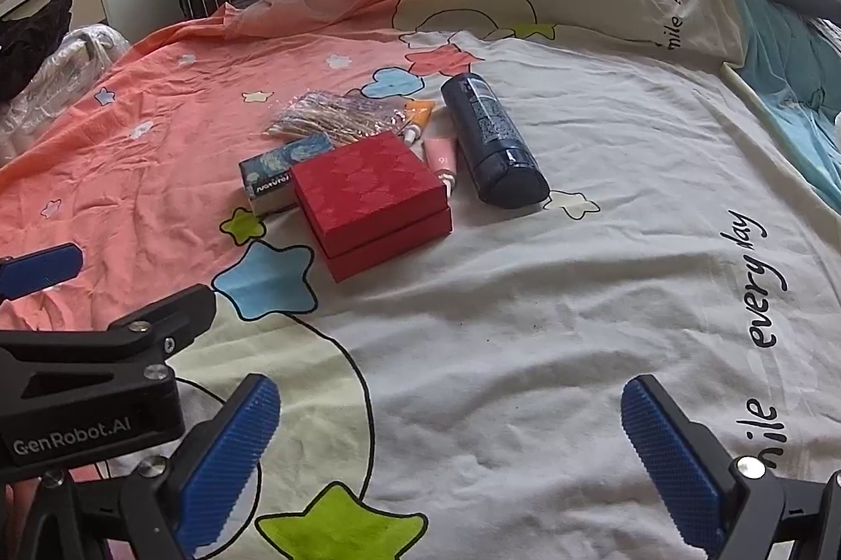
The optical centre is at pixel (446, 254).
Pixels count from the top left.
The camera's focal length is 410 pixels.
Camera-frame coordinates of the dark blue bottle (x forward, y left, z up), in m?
(0.221, -0.031, 0.050)
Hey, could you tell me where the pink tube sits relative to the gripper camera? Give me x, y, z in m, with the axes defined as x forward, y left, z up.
(0.267, 0.007, 0.076)
